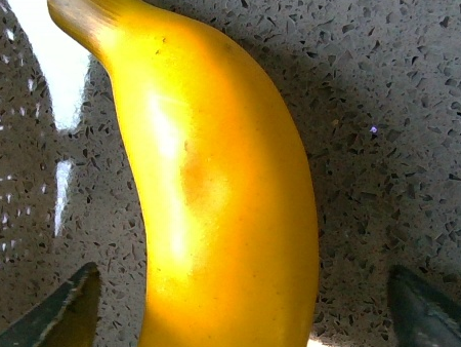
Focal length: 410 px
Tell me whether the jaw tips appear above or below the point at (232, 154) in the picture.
below
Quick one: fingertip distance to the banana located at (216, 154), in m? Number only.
0.04
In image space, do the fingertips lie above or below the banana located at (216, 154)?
below
